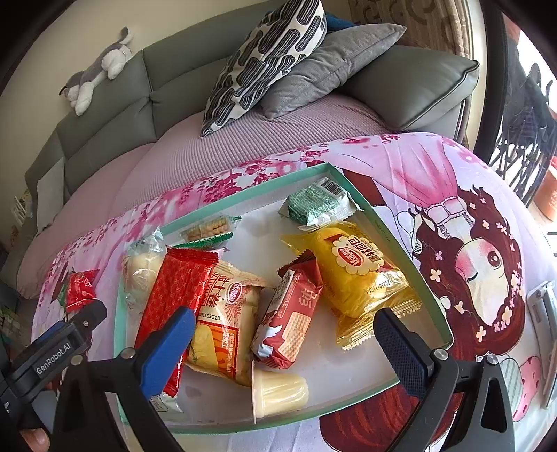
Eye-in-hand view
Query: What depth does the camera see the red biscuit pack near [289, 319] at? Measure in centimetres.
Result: Somewhere near 12.7 centimetres.
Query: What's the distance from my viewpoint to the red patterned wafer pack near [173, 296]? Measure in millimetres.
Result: The red patterned wafer pack near [173, 296] sits about 146 millimetres away.
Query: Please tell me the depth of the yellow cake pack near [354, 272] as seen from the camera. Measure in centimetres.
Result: It's about 13.1 centimetres away.
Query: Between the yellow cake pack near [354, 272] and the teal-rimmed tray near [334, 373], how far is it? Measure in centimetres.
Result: Roughly 7.7 centimetres.
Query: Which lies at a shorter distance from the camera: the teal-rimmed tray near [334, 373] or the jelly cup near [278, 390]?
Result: The jelly cup is closer.
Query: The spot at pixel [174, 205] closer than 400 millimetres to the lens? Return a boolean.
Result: True
